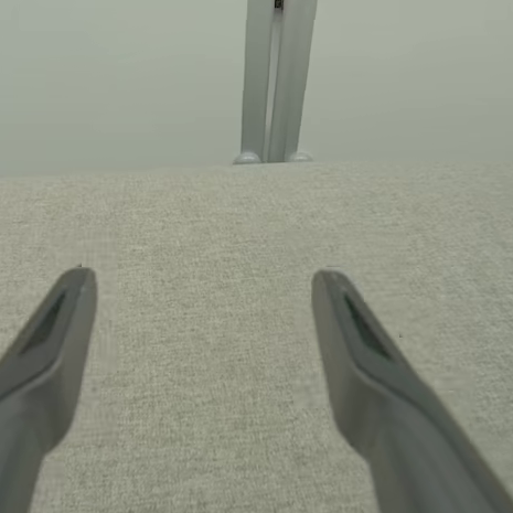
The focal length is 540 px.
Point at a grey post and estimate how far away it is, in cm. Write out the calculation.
Position in the image: (294, 21)
Endpoints: (245, 19), (313, 23)
Apparent size = √((313 − 245)² + (23 − 19)²) = 68 px
Physical size ≈ 8.0 cm
Depth = focal length × physical size / apparent size = 540 × 8.0 / 68 = 63.5 cm
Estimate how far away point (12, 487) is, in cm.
6.9
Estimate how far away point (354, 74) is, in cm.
66.5
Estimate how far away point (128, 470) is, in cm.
18.8
